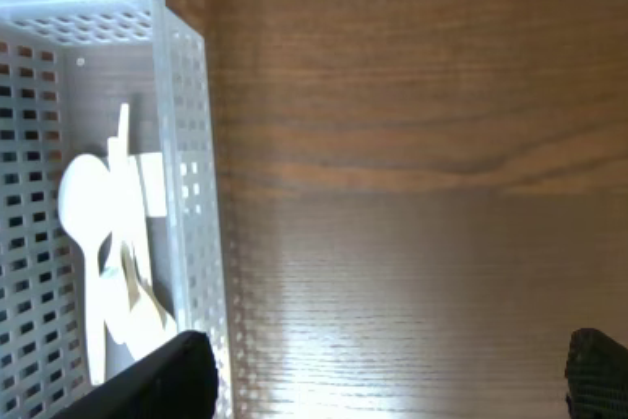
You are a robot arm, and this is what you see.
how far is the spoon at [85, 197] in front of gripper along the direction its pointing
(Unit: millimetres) 256 millimetres
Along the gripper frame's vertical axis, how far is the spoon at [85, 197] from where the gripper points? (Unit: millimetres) 93 millimetres down
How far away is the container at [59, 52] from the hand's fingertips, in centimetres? 37.2 centimetres
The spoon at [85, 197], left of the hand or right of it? left
